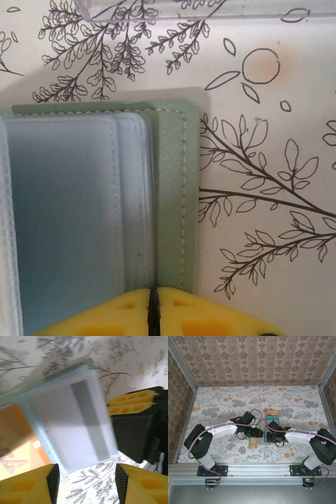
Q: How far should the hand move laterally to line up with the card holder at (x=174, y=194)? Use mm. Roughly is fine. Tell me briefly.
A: Roughly 6 mm right for the card holder at (x=174, y=194).
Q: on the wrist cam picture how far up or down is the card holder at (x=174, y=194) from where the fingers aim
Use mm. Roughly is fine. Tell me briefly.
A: 33 mm up in the tool frame.
